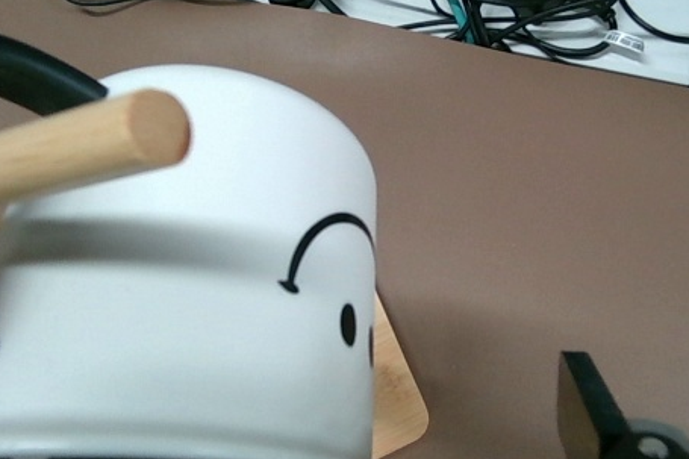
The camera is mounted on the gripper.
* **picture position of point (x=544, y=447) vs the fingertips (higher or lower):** lower
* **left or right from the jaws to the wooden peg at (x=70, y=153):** left
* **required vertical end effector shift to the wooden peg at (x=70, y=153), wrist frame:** up: 7.2 centimetres
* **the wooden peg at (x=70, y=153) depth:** 6.9 centimetres
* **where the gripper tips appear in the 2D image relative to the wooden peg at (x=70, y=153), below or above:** below
